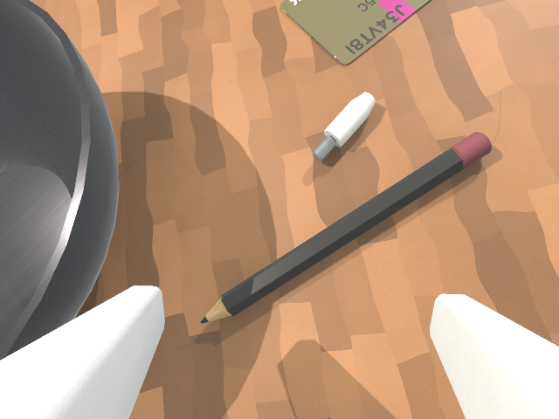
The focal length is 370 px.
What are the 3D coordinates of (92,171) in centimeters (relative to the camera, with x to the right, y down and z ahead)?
(-5.7, -1.2, 11.4)

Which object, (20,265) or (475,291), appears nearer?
(475,291)

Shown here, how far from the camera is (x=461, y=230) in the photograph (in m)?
0.14

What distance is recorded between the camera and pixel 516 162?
0.481 feet

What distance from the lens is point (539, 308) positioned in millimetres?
130

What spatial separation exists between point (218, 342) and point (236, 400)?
22 millimetres

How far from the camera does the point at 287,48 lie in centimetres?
18.6

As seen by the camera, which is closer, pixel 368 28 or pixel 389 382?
pixel 389 382

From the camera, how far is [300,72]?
0.592 ft

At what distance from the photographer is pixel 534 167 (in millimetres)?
145

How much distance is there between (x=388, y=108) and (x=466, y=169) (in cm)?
4.2

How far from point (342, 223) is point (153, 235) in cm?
8.7

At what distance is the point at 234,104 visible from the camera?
183 mm

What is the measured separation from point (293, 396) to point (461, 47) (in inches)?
6.42

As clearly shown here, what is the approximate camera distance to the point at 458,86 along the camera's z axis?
161mm

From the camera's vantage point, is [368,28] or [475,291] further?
[368,28]

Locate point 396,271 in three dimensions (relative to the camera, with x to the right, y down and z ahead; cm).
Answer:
(4.5, 2.4, 14.4)
